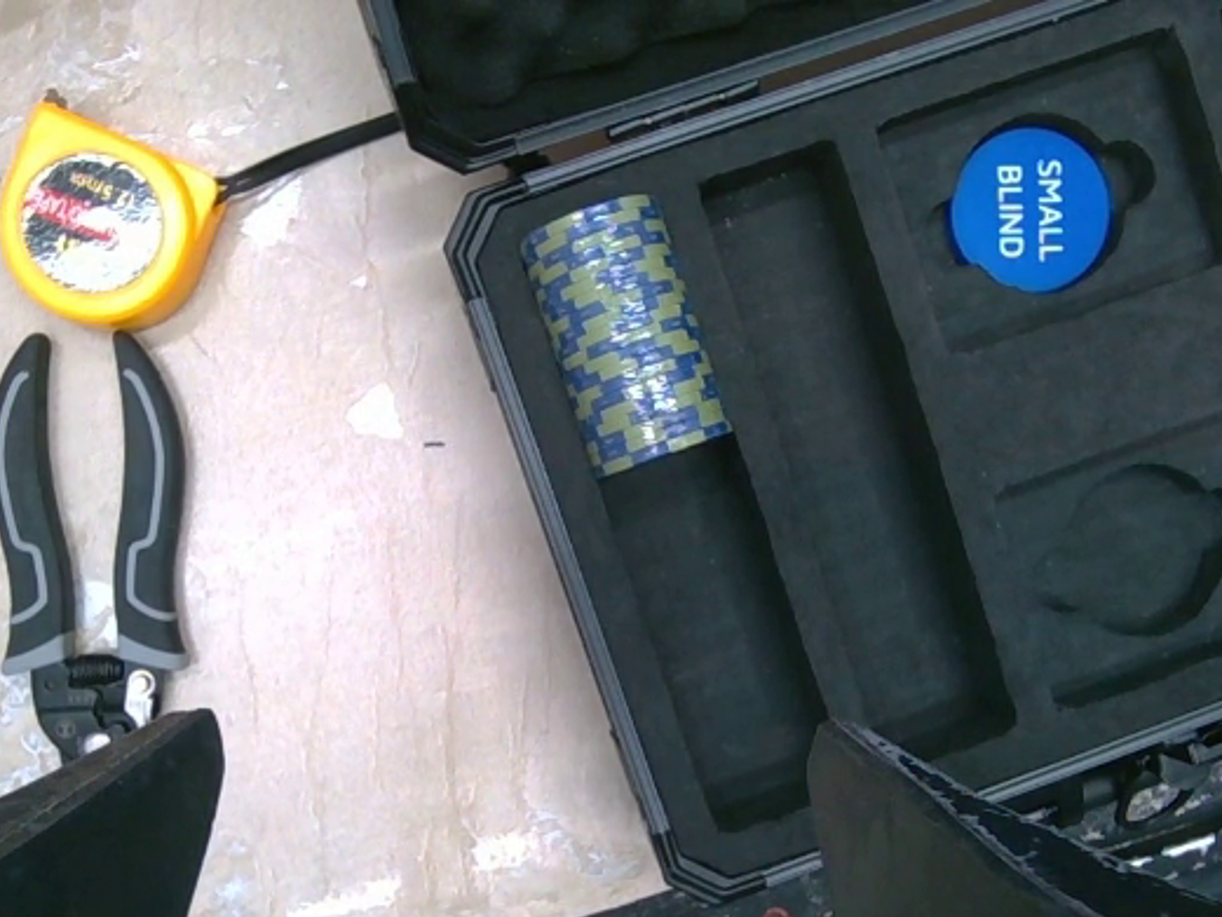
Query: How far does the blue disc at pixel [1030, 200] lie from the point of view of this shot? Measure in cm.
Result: Depth: 29.7 centimetres.
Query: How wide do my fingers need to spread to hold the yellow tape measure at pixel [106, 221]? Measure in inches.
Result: Close to 2.3 inches.
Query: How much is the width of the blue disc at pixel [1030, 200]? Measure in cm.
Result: It measures about 4.8 centimetres.
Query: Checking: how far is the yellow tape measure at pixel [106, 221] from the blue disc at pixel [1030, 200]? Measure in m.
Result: Somewhere around 0.272 metres.
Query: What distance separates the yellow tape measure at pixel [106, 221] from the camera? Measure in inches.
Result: Roughly 11.6 inches from the viewpoint.
